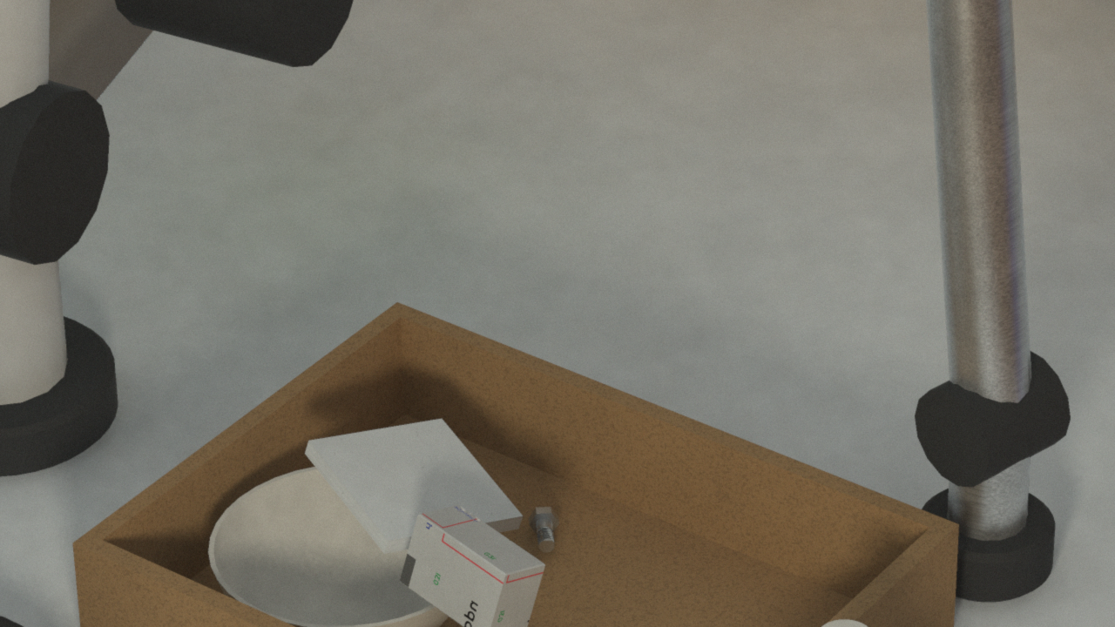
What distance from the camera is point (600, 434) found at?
2555mm

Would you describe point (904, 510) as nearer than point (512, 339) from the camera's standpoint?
Yes

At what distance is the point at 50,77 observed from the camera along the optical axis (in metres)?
3.131

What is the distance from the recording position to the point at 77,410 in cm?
260.7

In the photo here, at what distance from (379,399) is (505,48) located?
18.86 inches

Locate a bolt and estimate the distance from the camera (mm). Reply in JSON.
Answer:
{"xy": [544, 527], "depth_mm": 2532}

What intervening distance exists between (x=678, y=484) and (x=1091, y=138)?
0.530 meters

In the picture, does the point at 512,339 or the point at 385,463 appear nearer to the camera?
the point at 385,463

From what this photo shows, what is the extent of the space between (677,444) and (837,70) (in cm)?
55.4

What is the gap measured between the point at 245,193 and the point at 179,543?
1.434 feet

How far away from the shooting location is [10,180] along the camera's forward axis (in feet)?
8.160

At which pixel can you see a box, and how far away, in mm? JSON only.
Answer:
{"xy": [470, 570], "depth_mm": 2365}

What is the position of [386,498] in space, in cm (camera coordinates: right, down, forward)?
(-9.7, 10.5, 244.4)

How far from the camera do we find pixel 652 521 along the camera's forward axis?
255.6 cm

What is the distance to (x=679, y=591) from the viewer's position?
2.499 metres

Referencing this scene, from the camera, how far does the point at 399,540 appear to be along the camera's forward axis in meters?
2.418

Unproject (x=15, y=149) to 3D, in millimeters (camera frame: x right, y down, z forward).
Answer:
(-314, -95, 2489)

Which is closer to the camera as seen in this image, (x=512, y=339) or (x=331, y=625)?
(x=331, y=625)

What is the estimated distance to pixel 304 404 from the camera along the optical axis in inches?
100.59
